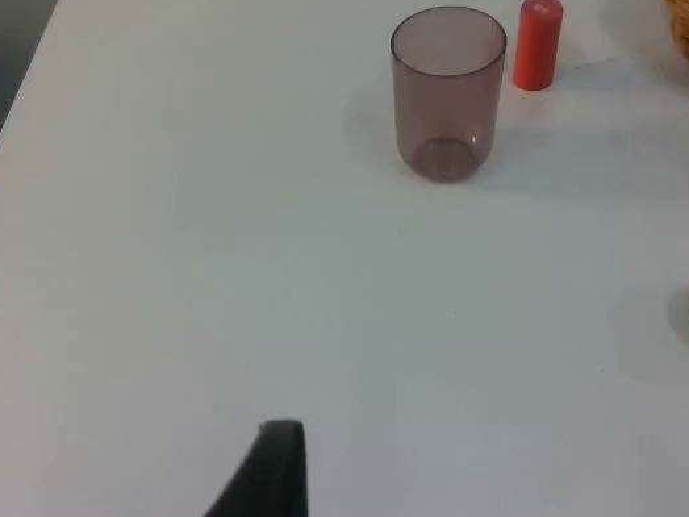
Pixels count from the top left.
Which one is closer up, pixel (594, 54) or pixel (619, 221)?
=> pixel (619, 221)
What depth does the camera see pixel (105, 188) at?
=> 0.562 m
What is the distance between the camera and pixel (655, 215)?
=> 0.512 m
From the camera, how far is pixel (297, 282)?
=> 0.496 m
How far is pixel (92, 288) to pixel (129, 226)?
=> 0.054 m
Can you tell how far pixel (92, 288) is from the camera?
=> 0.504 m
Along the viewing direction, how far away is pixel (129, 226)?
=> 0.536 m
